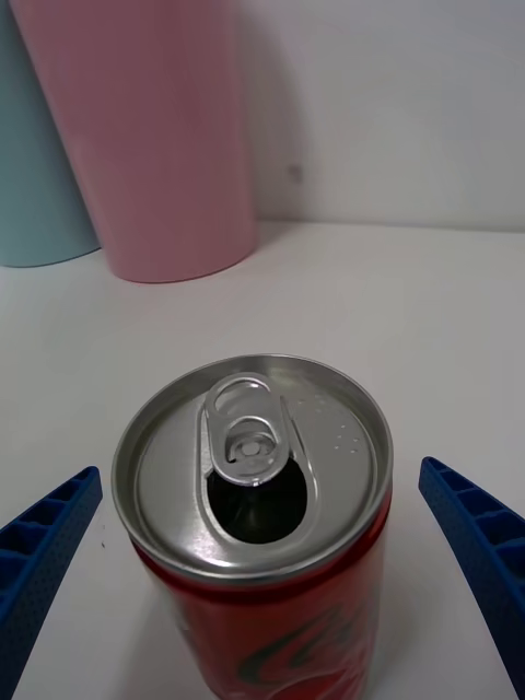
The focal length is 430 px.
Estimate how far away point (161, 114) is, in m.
0.296
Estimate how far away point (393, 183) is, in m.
0.402
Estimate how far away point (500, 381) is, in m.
0.231
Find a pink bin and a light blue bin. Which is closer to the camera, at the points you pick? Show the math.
Pink bin: at (152, 125), depth ≈ 29.8 cm
Light blue bin: at (41, 208), depth ≈ 40.1 cm
Comparison: 29.8 < 40.1
Closer to the camera: pink bin
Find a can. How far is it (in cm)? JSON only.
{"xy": [267, 516], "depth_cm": 7.5}
